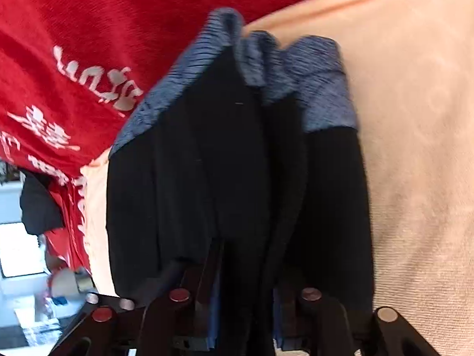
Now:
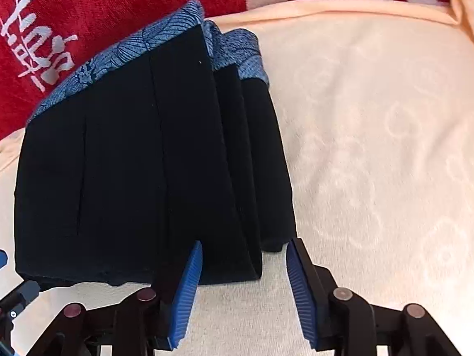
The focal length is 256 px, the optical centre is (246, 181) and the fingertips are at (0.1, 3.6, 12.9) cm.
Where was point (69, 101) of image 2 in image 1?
[137, 141]
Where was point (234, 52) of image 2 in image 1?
[296, 77]
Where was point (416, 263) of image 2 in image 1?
out of view
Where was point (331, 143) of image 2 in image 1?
[443, 214]
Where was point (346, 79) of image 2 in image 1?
[472, 99]
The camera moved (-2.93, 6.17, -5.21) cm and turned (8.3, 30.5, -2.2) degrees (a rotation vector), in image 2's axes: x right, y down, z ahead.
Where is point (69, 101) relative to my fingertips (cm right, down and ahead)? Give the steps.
In image 1: (137, 141)
Lens distortion: too large to triangulate
Depth by eye ≈ 19.5 cm
Right of the camera ≈ -17.0 cm
Down from the camera ≈ -7.7 cm
From the fingertips = (right, down, depth) - fingertips = (-17.0, -7.7, 19.5) - (0.1, 3.6, 12.9) = (-17.1, -11.3, 6.6) cm
Is that point where the fingertips would close? no
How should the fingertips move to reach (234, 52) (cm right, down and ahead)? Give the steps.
In image 1: (296, 77)
Lens distortion: noticeable, but triangulation still works here
With the camera's turn undone = (296, 77) rotated by (-8.3, -30.5, 2.2) degrees = (160, 115)
Disparity in x = 160 - 234 = -74 px
Pixels from centre = 160 - 246 = -86 px
Depth = (focal length · move right - pixels from centre · move ahead) / disparity = (256 · (-2.93) - (-86) · (-5.21)) / (-74) = (-750.08 - 448.06) / (-74) = -1198.14 / (-74) = 16.2 cm
Right of the camera ≈ -0.8 cm
Down from the camera ≈ -8.9 cm
From the fingertips = (right, down, depth) - fingertips = (-0.8, -8.9, 16.2) - (0.1, 3.6, 12.9) = (-0.9, -12.5, 3.3) cm
Is that point where the fingertips would close? no
